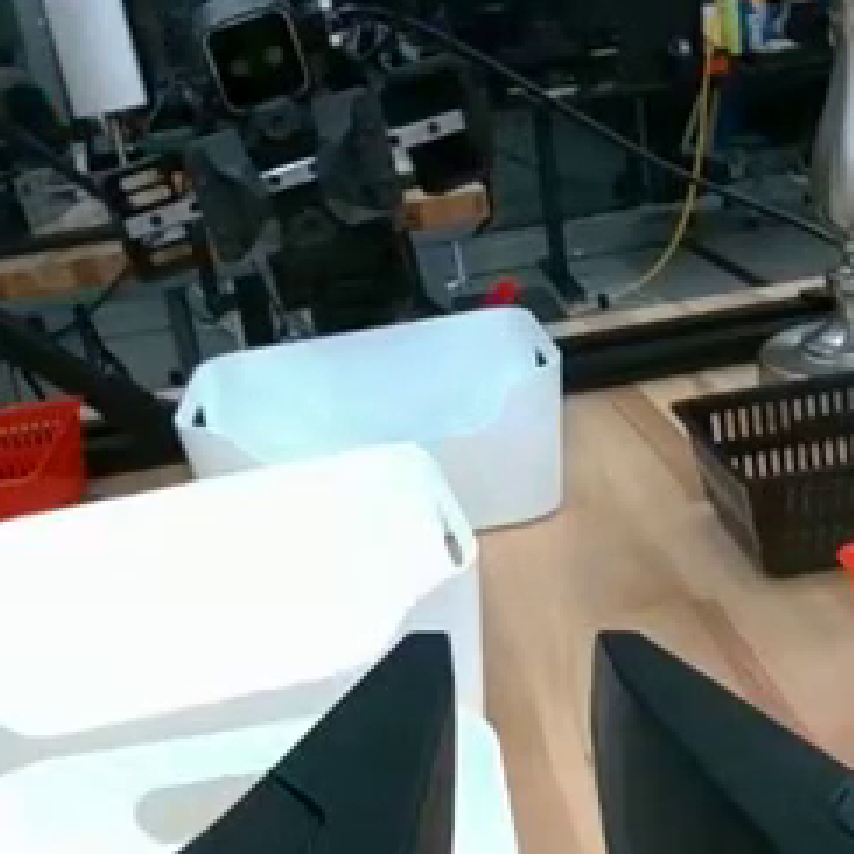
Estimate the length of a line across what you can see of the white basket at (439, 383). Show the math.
Actual span ≈ 18.4 cm
Edge pixels: (195, 467), (561, 406)
Apparent span = √((561 - 195)² + (467 - 406)²) = 371 px
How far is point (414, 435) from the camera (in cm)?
67.7
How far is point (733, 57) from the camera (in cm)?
412.8
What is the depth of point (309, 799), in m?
0.073
